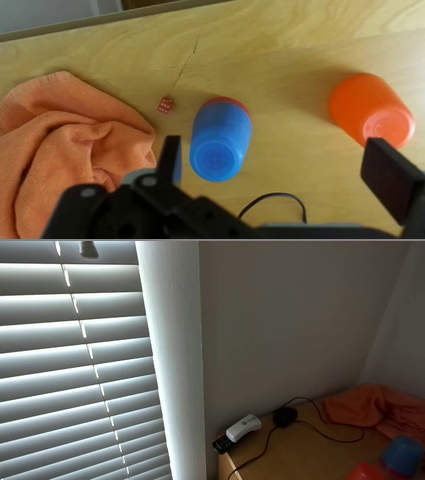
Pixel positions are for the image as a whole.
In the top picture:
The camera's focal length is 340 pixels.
The real-world width of the orange cup at pixel column 371, row 110 is close to 6.5 cm.
The blue cup at pixel column 221, row 140 sits 34.6 cm from the camera.
As the crow flies, the blue cup at pixel column 221, row 140 to the orange cup at pixel column 371, row 110 is 15.2 cm.
